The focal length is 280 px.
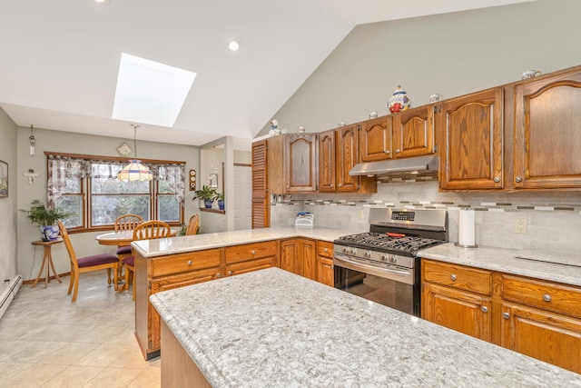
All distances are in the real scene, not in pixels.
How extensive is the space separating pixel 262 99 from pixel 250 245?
242 cm

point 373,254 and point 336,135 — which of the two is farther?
point 336,135

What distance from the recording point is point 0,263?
3.32 meters

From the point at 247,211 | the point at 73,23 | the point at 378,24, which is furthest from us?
the point at 247,211

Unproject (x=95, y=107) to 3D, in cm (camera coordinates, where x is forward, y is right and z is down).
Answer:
(360, -252, -112)

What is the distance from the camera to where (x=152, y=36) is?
9.32 feet

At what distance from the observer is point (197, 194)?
19.5 ft

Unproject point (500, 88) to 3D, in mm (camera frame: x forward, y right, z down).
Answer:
(2002, 1510, -757)

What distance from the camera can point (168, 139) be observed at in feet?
17.6

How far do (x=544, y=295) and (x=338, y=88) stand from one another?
2911 millimetres

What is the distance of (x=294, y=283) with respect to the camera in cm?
134

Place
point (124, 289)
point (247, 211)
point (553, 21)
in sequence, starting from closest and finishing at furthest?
point (553, 21) < point (124, 289) < point (247, 211)

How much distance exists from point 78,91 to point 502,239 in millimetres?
4628

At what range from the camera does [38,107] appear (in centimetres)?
332

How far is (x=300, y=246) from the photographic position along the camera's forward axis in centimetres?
315

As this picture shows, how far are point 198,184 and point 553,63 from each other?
578 centimetres

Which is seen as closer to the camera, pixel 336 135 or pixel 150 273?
pixel 150 273

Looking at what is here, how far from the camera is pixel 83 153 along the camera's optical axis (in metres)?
4.80

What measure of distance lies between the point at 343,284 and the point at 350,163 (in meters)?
1.28

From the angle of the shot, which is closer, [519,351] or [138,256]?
[519,351]

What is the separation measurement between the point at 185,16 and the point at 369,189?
8.43ft

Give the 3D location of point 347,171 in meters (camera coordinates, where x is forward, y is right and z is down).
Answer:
(3.10, 0.63, -0.25)

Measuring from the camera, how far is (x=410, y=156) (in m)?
2.54
